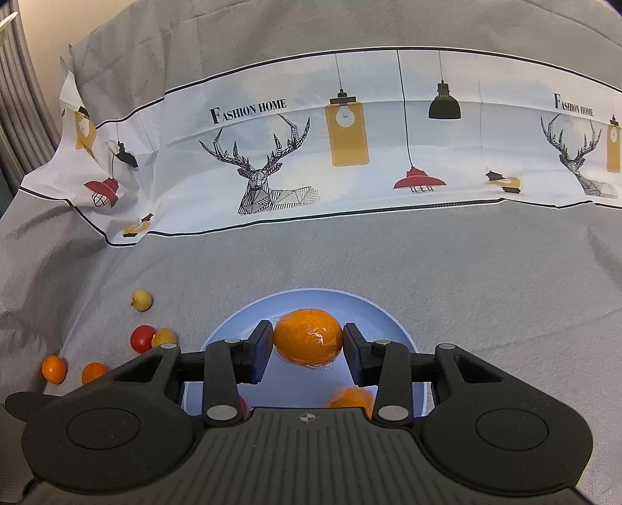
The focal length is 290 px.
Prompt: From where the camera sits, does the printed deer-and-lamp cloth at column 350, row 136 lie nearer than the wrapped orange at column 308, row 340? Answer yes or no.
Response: no

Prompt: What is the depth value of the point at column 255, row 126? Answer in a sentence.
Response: The distance between the camera and the point at column 255, row 126 comes out to 0.450 meters.

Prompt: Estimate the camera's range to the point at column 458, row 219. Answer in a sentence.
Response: The depth of the point at column 458, row 219 is 0.338 meters.

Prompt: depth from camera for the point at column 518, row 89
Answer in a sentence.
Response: The range from the camera to the point at column 518, row 89 is 0.338 meters.

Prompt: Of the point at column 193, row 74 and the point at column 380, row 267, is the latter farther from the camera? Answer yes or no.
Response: no

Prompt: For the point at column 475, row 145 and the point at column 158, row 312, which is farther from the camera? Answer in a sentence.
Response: Between the point at column 475, row 145 and the point at column 158, row 312, the one lying at greater depth is the point at column 475, row 145.

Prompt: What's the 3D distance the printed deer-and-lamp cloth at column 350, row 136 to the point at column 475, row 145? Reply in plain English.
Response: Straight-line distance, the printed deer-and-lamp cloth at column 350, row 136 to the point at column 475, row 145: 0.221 meters.

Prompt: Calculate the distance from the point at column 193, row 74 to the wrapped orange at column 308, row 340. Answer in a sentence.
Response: From the point at column 193, row 74 to the wrapped orange at column 308, row 340 it is 0.470 meters.

